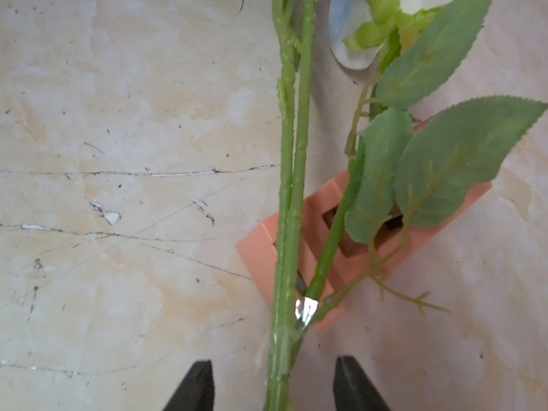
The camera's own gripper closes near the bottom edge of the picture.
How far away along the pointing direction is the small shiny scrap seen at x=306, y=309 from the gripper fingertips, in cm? 2.9 centimetres
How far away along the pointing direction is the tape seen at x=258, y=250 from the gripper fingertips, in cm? 6.5 centimetres
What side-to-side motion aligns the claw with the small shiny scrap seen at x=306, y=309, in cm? right by 1.3 centimetres
